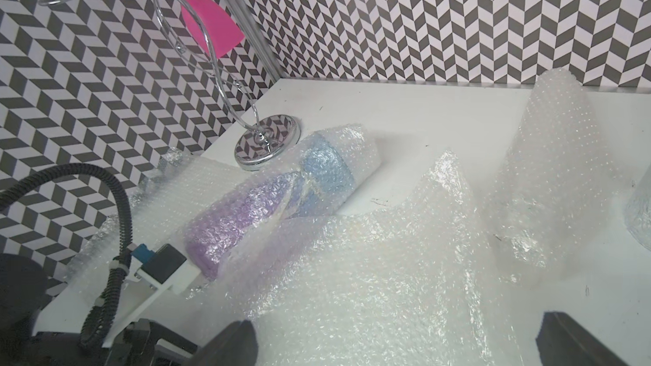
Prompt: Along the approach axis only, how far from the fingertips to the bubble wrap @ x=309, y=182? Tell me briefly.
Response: 0.283 meters more.

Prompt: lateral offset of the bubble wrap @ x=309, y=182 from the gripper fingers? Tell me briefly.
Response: Just about 0.082 meters left.

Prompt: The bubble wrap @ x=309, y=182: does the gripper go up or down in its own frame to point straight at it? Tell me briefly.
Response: Go down.

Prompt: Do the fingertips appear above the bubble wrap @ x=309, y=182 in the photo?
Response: No.

